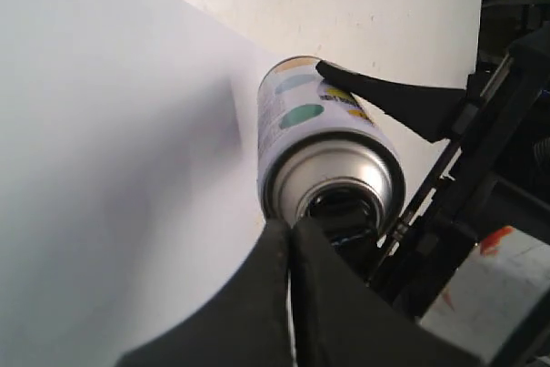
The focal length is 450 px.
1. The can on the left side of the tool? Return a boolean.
false
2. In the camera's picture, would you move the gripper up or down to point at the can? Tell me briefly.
I'd say up.
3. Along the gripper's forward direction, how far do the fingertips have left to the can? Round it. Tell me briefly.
Around 0.04 metres forward.
